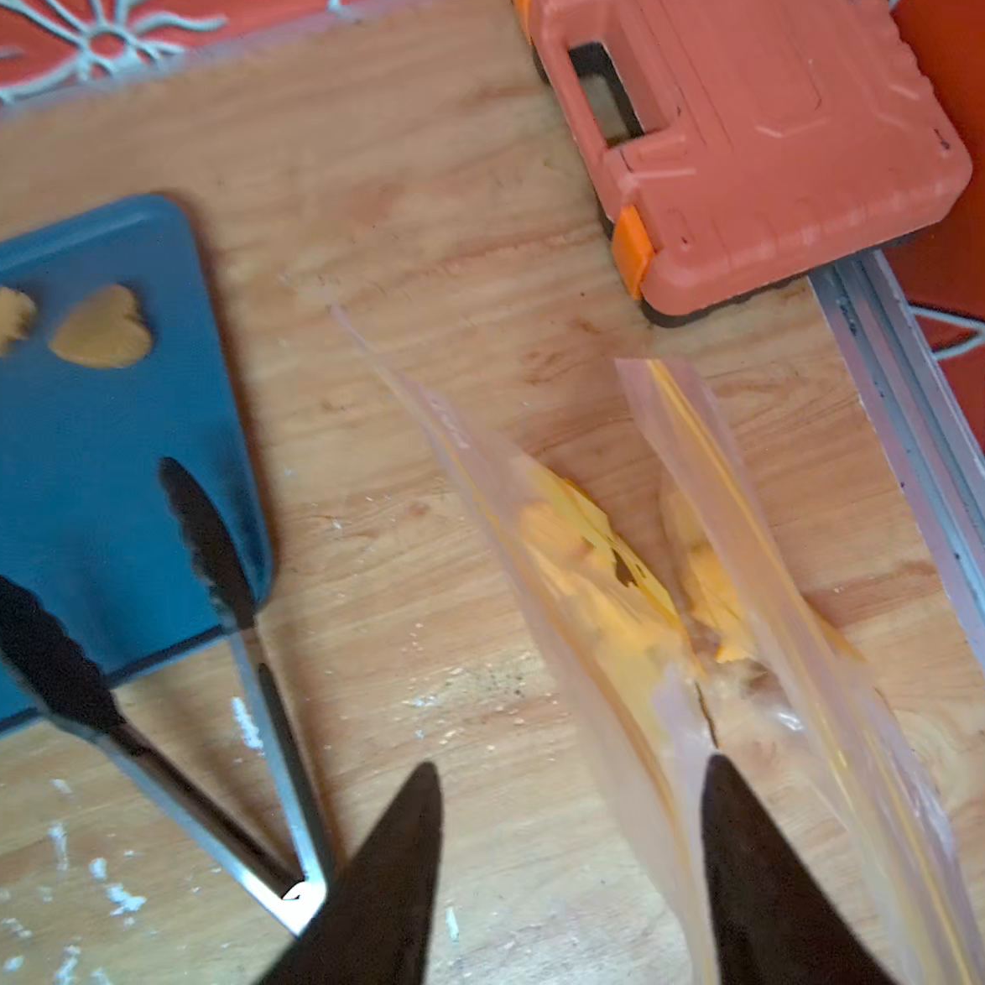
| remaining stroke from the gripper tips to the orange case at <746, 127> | 30.0cm |
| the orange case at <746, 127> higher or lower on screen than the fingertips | higher |
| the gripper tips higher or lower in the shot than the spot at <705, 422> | lower |
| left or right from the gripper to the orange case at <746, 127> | right |
